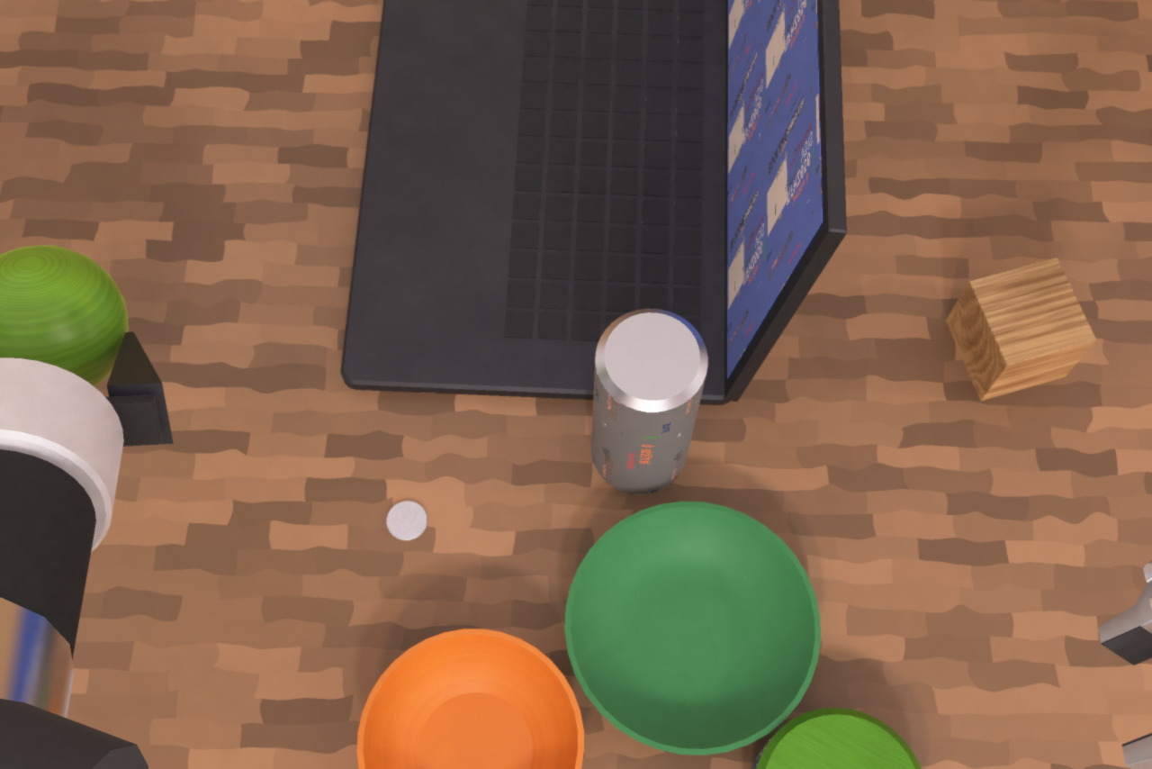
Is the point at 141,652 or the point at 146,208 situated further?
the point at 146,208

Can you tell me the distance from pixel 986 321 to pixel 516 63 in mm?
324

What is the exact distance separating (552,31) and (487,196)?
12.4cm

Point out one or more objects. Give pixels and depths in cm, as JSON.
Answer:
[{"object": "can", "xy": [646, 399], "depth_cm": 64.7}, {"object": "bowl", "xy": [692, 628], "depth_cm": 73.8}]

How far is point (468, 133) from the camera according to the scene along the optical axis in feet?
2.77

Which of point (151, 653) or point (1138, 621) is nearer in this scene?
point (1138, 621)

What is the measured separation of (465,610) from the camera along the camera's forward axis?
745 millimetres

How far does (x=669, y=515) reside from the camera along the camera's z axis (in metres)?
0.74

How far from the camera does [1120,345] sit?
805 mm

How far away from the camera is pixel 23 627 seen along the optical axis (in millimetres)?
479

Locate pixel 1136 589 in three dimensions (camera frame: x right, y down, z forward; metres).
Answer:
(0.301, 0.110, 0.751)

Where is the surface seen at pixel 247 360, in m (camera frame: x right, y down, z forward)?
(-0.187, -0.014, 0.799)

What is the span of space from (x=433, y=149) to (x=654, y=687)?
34.3cm

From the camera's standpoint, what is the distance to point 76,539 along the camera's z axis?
530 mm

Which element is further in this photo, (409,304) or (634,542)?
(409,304)

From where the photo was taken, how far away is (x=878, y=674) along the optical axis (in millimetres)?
733

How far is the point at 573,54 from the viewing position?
863 mm
